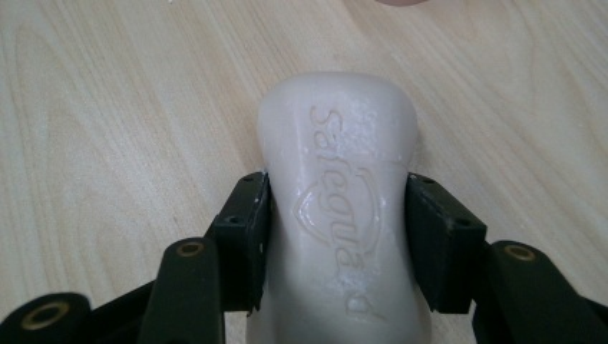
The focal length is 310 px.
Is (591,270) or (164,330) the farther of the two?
(591,270)

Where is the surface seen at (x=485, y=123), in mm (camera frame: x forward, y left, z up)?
(122, -72, 19)

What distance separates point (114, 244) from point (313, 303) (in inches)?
3.16

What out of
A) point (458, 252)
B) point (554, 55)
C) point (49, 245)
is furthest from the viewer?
point (554, 55)

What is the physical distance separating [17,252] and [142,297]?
82mm

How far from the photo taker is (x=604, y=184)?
0.118 meters

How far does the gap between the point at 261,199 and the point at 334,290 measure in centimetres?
2.8

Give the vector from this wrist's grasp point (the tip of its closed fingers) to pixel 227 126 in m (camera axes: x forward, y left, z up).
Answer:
(0.008, 0.038, 0.024)

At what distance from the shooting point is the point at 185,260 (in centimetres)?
6.1

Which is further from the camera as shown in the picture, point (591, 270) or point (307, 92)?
point (591, 270)

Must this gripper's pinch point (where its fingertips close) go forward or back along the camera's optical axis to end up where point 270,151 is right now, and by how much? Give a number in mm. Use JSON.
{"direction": "back", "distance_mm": 31}

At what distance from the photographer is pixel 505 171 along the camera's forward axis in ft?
0.387

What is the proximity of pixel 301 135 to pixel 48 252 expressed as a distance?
0.336 ft

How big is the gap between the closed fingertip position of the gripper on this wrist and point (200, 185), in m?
0.047

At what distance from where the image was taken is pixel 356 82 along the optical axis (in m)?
0.079

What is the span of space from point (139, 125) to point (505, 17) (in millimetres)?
159

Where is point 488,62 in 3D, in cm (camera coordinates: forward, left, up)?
(12.9, -7.7, 4.5)

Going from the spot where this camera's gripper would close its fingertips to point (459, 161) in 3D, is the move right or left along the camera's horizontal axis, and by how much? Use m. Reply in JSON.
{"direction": "right", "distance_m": 0.051}

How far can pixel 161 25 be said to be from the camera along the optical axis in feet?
0.428

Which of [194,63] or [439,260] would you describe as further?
[194,63]

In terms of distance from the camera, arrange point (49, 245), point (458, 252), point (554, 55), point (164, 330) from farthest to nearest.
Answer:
point (554, 55) → point (49, 245) → point (458, 252) → point (164, 330)

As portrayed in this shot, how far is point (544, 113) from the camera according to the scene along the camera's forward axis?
0.124 meters

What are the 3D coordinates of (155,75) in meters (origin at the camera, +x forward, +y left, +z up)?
(0.125, 0.060, 0.039)

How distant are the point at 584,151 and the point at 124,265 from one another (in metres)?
0.177

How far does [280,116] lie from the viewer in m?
0.079

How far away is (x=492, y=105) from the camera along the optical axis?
0.408 ft

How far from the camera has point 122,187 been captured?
0.375ft
